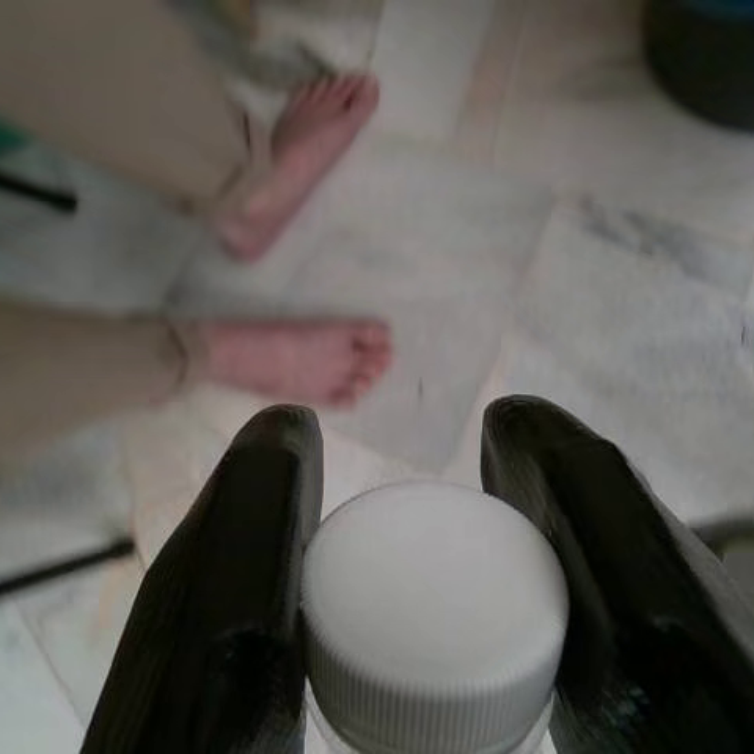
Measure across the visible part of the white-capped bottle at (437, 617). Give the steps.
True size ≈ 2.6 cm
Endpoints: (303, 617), (567, 617)
Size in the image = 567 − 303 = 264 px
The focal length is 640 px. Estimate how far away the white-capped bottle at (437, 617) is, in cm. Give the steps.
Distance from the camera = focal length × true size / size in the image = 640 × 2.6 / 264 = 6.3 cm
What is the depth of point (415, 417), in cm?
65.5
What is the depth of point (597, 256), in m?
0.64
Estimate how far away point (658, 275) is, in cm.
62.6
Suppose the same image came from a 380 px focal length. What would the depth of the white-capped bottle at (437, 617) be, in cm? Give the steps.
Distance from the camera = focal length × true size / size in the image = 380 × 2.6 / 264 = 3.7 cm
